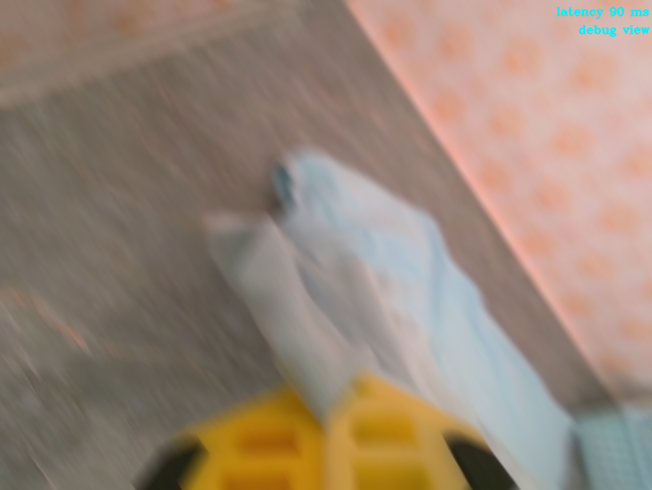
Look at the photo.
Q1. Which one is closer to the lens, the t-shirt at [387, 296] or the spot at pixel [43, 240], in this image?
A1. spot at pixel [43, 240]

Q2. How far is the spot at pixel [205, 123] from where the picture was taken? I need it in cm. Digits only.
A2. 42.3

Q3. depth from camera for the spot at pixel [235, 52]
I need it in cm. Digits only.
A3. 47.4

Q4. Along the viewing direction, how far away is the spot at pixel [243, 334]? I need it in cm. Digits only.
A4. 38.3

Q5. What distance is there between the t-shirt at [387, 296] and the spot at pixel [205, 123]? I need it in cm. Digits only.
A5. 28.1

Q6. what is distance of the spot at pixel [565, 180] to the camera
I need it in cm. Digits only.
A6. 60.9

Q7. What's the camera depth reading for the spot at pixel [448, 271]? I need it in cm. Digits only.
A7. 55.9

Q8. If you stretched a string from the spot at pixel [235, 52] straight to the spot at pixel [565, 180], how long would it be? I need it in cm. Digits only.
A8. 51.2

